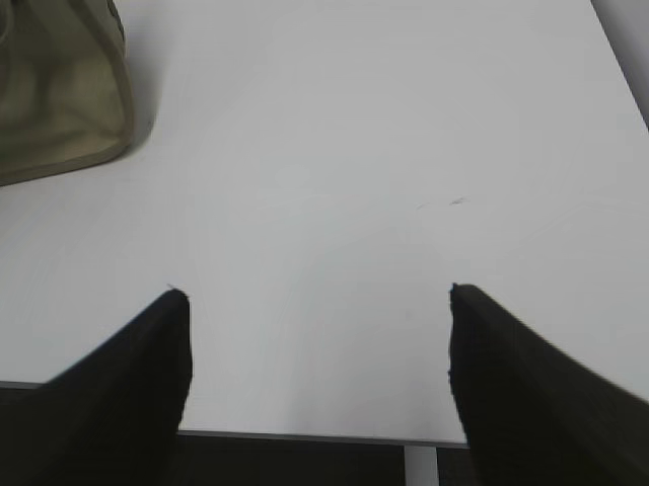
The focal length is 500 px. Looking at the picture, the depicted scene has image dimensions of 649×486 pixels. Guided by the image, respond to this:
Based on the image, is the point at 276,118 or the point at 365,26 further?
the point at 365,26

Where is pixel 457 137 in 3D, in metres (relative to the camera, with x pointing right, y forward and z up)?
(0.125, 0.477, 0.084)

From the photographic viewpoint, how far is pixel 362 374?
0.35 metres

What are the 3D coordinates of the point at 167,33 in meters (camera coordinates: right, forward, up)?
(-0.180, 0.566, 0.216)

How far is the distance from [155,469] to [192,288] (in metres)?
0.30

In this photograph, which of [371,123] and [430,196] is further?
[371,123]

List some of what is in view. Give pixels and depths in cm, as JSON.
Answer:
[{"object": "bag", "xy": [61, 85], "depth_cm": 42.4}]

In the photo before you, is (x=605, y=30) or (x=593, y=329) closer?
(x=593, y=329)

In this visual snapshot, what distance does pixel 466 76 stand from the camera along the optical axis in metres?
0.53

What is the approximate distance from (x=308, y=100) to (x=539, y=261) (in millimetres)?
267

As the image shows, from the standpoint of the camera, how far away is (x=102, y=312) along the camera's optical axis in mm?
379

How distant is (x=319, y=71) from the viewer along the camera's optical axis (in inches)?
20.92

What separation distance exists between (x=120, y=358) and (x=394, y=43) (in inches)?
20.98

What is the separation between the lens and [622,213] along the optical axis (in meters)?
0.43

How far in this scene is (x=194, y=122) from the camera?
490 millimetres

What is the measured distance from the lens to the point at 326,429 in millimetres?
332

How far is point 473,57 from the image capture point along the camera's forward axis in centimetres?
54.3

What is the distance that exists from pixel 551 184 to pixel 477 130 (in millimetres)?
86
